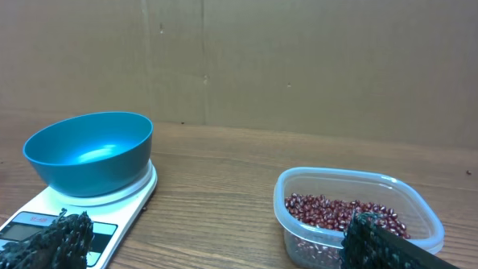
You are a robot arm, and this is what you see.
jaw tips to the blue bowl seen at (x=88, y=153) forward along the gripper's axis ... 30.4 centimetres
jaw tips to the white scale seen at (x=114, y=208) forward along the gripper's axis ... 19.9 centimetres
the blue bowl L/R of the fingertips ... left
